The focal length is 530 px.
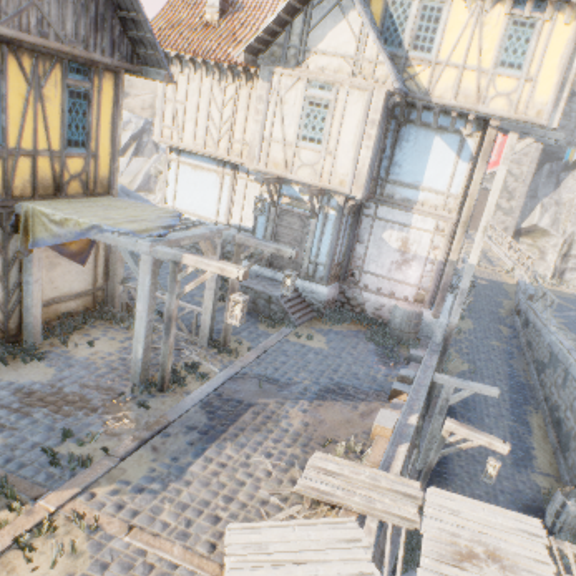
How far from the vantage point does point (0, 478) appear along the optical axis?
751cm

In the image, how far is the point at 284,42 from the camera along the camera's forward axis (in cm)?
1675

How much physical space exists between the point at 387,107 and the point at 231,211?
713 centimetres

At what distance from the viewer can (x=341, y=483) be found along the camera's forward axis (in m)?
8.51

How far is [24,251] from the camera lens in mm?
11086

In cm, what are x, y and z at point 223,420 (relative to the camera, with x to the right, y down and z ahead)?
(-125, 264, 1032)

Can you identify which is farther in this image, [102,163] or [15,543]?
[102,163]

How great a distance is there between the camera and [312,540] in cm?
729

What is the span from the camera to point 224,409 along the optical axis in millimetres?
10760

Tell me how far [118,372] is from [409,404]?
6639 millimetres

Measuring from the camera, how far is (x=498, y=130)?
56.0ft

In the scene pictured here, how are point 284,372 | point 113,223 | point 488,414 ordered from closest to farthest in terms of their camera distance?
1. point 113,223
2. point 284,372
3. point 488,414

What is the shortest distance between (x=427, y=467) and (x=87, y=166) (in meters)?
10.5

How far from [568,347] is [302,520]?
50.8 ft

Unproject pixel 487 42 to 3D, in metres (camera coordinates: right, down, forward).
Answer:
(5.41, -6.53, 14.83)

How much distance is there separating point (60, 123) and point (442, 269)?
11.2 metres

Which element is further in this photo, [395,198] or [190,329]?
[395,198]

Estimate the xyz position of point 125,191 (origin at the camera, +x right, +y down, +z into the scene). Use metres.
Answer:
(-7.14, -4.12, 24.85)

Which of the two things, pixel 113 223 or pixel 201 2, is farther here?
pixel 201 2

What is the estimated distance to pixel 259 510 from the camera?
26.2 feet

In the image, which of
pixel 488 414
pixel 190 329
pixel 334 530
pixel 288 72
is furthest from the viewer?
pixel 488 414

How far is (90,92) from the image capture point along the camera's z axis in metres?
12.4

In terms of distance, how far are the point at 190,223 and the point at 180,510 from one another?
6.94m
